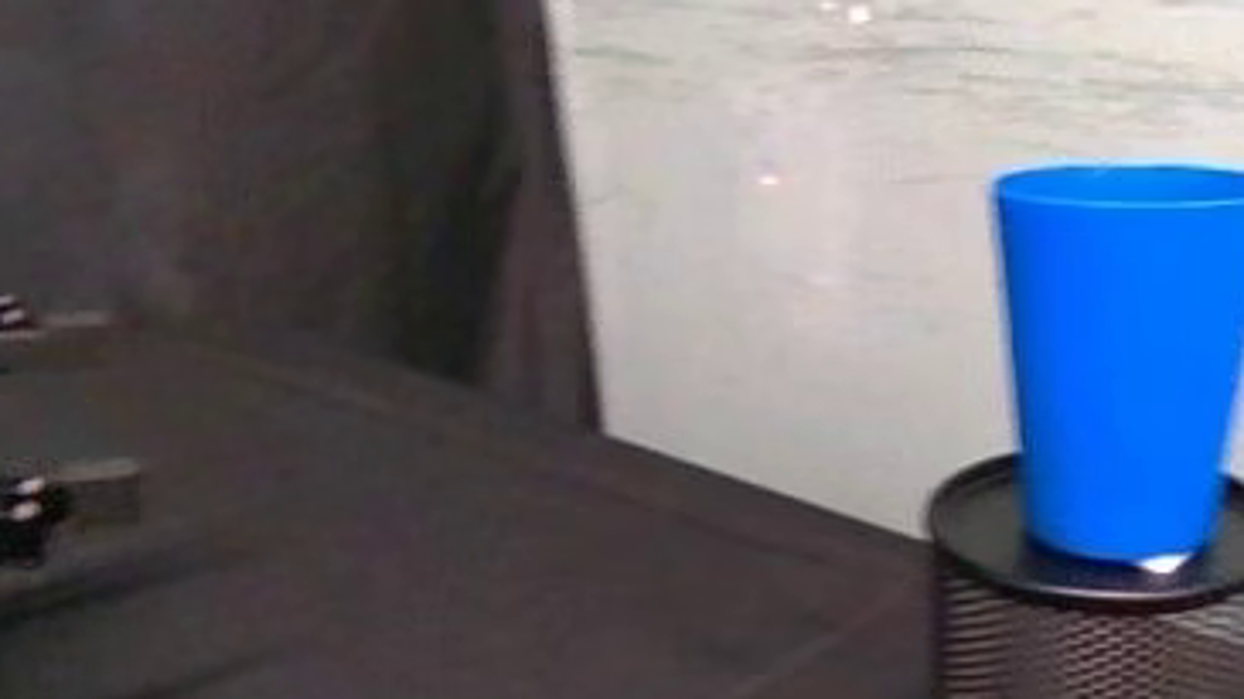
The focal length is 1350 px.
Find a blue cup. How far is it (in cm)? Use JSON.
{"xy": [1129, 264], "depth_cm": 27.3}
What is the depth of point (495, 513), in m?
0.58
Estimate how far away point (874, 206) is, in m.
0.88
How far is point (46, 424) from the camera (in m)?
0.71
